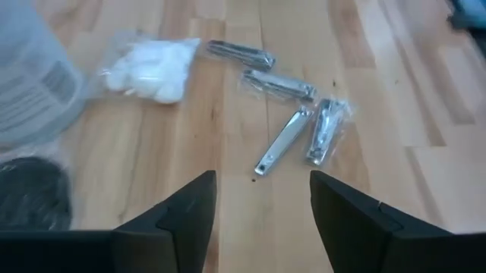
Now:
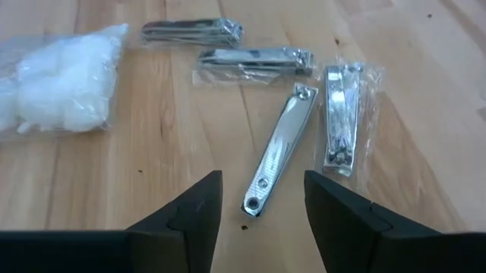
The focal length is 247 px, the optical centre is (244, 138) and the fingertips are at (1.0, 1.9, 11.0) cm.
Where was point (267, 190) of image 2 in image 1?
[272, 162]
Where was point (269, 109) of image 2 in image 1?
[281, 116]
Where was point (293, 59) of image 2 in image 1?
[303, 90]
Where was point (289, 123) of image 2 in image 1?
[292, 128]
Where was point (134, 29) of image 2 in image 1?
[202, 42]
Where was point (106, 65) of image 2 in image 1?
[186, 65]
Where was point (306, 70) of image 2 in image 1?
[309, 99]
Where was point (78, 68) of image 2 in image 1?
[170, 63]
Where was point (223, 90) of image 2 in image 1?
[255, 98]
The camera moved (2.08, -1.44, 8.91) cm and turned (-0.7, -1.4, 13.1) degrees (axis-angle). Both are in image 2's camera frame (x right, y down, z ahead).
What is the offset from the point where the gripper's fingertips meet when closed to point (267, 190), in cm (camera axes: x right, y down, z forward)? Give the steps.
Same point in image 1: (272, 162)
Lens distortion: small
Without the rotation = (272, 162) rotated by (0.7, 1.4, -13.1) degrees = (282, 151)
Disparity in y = 151 - 190 = -39 px
Pixels from centre = 151 - 138 = 13 px
Depth = (focal length * move down - pixels from centre * move ahead) / disparity = (247 * (-1.44) - 13 * 8.91) / (-39) = (-355.68 - 115.83) / (-39) = -471.51 / (-39) = 12.1 cm
Right of the camera = (x - centre x) * depth / focal length = (267 - 244) * 12.1 / 247 = 1.1 cm
Down from the camera = (y - centre y) * depth / focal length = (190 - 138) * 12.1 / 247 = 2.5 cm
From the fingertips = (right, down, depth) - fingertips = (1.1, 2.5, 12.1) - (1.0, 1.9, 11.0) = (0.1, 0.6, 1.1) cm
Between the fingers? maybe
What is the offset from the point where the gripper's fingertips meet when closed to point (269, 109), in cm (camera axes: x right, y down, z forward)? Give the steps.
Same point in image 1: (281, 116)
Lens distortion: small
Without the rotation = (281, 116) rotated by (0.7, 1.4, -13.1) degrees = (281, 104)
Disparity in x = 281 - 269 = 12 px
Pixels from centre = 281 - 244 = 37 px
Depth = (focal length * move right - pixels from centre * move ahead) / disparity = (247 * 2.08 - 37 * 8.91) / 12 = (513.76 - 329.67) / 12 = 184.09 / 12 = 15.3 cm
Right of the camera = (x - centre x) * depth / focal length = (269 - 244) * 15.3 / 247 = 1.5 cm
Down from the camera = (y - centre y) * depth / focal length = (109 - 138) * 15.3 / 247 = -1.8 cm
From the fingertips = (right, down, depth) - fingertips = (1.5, -1.8, 15.3) - (1.0, 1.9, 11.0) = (0.5, -3.7, 4.3) cm
Between the fingers? no
